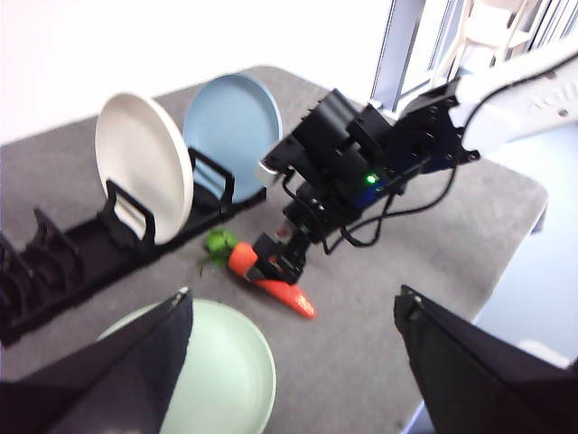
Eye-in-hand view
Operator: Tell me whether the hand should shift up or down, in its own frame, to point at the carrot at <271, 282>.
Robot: down
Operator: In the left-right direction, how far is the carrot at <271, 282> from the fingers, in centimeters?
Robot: left by 3
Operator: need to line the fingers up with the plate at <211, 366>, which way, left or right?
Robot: left
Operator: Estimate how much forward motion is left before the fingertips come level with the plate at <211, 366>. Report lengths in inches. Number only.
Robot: 10
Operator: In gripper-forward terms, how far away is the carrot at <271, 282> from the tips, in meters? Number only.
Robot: 0.35
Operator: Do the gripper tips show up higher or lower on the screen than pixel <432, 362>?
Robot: higher
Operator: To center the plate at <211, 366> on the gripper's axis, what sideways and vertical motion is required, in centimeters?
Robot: left by 9; down by 24
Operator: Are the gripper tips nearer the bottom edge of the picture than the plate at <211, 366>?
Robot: no
